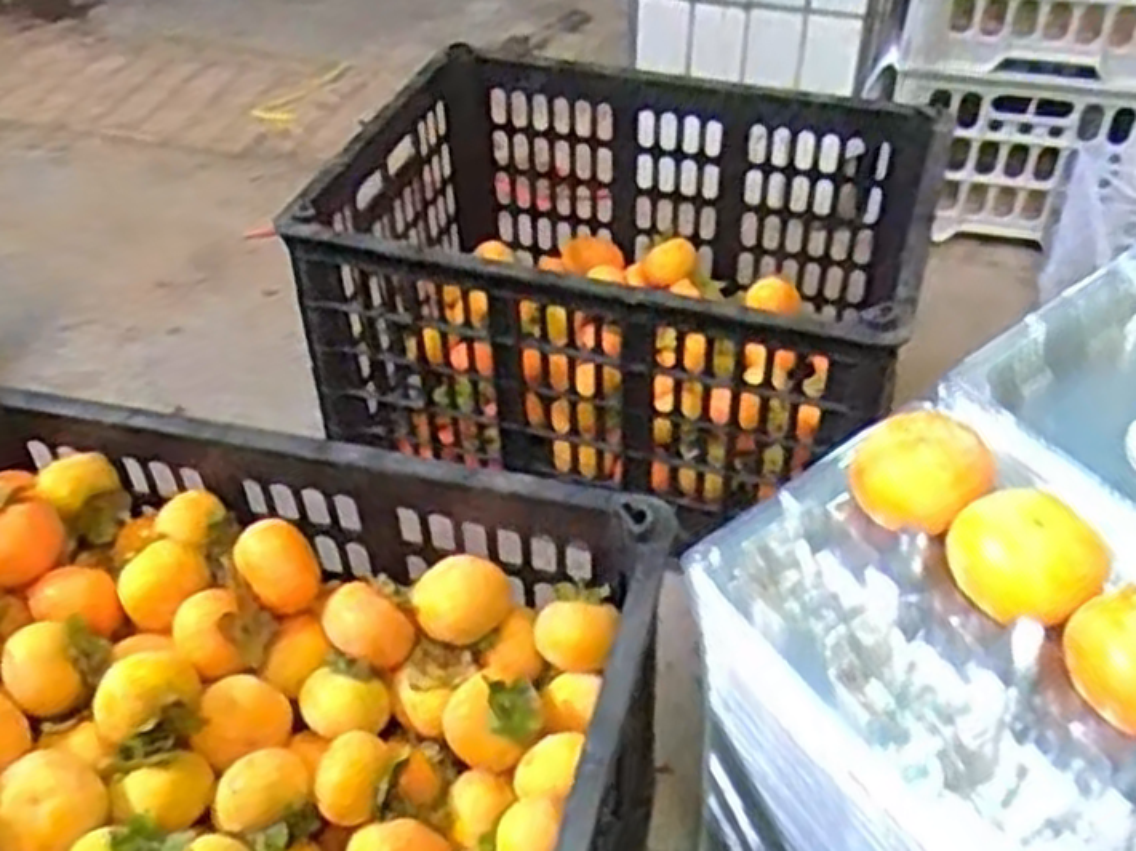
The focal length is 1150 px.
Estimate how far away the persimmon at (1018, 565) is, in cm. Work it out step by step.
Endpoints: (944, 554), (1110, 554)
Real size ≈ 6.8 cm
Size in the image = 1110 − 944 = 166 px
Distance from the camera = focal length × real size / size in the image = 1150 × 6.8 / 166 = 47.1 cm
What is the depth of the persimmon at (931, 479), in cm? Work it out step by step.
Endpoints: (847, 472), (996, 472)
Real size ≈ 6.6 cm
Size in the image = 996 − 847 = 149 px
Distance from the camera = focal length × real size / size in the image = 1150 × 6.6 / 149 = 50.9 cm
